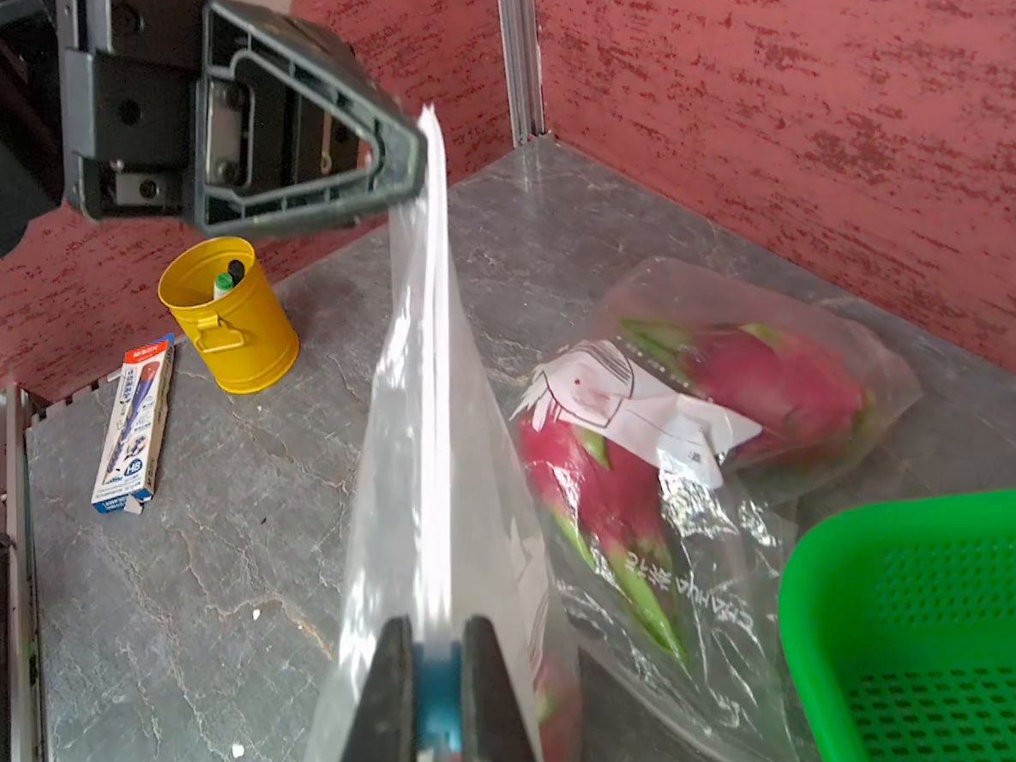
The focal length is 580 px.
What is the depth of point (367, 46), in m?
0.680
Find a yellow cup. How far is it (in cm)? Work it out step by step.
Pixel: (243, 338)
Edges: (189, 248), (279, 379)
Span in pixels = √((279 − 189)² + (379 − 248)²) = 159 px
Actual span ≈ 14.8 cm
Distance from the camera = focal length × actual span ÷ span in pixels = 580 × 14.8 ÷ 159 = 54.0 cm
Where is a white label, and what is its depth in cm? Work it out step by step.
Pixel: (592, 388)
Edges: (534, 372), (743, 442)
Span in pixels = √((743 − 534)² + (442 − 372)²) = 220 px
Actual span ≈ 14.1 cm
Distance from the camera = focal length × actual span ÷ span in pixels = 580 × 14.1 ÷ 220 = 37.2 cm
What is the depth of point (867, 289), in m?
0.523
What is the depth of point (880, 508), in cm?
30.1
